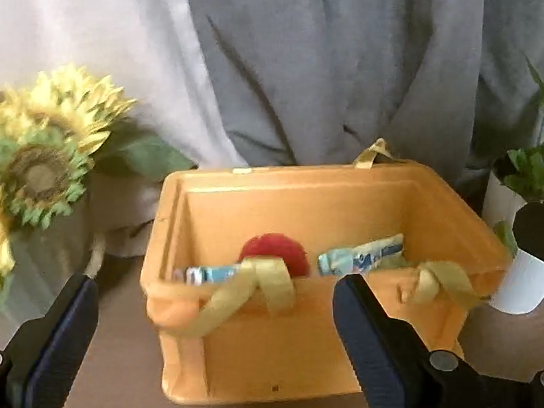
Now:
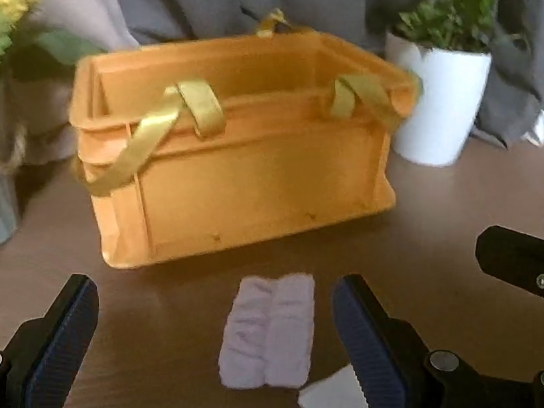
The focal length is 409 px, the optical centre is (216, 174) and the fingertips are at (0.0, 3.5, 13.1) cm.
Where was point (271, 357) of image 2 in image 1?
out of view
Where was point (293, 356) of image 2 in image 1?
out of view
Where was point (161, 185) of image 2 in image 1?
[226, 340]
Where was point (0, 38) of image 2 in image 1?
[74, 176]
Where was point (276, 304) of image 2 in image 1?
out of view
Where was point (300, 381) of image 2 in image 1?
out of view
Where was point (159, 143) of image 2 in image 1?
[227, 319]
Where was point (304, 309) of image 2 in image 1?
out of view
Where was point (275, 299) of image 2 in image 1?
out of view
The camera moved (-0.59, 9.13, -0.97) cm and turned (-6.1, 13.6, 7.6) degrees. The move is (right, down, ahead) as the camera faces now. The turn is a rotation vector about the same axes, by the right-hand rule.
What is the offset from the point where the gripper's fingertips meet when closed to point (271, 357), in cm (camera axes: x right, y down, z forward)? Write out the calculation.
Match in image 1: out of view, so can't triangulate
Depth ≈ 22.5 cm
Right of the camera ≈ 3.3 cm
Down from the camera ≈ 10.9 cm
Offset = (right, down, depth) − fingertips = (3.3, 10.9, 22.5) − (0.0, 3.5, 13.1) = (3.3, 7.4, 9.4) cm
If I closed now, would that point be between the fingertips? no
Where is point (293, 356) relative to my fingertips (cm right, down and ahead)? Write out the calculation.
Match in image 1: out of view, so can't triangulate
Depth ≈ 22.3 cm
Right of the camera ≈ 4.6 cm
Down from the camera ≈ 10.8 cm
Offset = (right, down, depth) − fingertips = (4.6, 10.8, 22.3) − (0.0, 3.5, 13.1) = (4.6, 7.3, 9.2) cm
If I closed now, would that point be between the fingertips? no
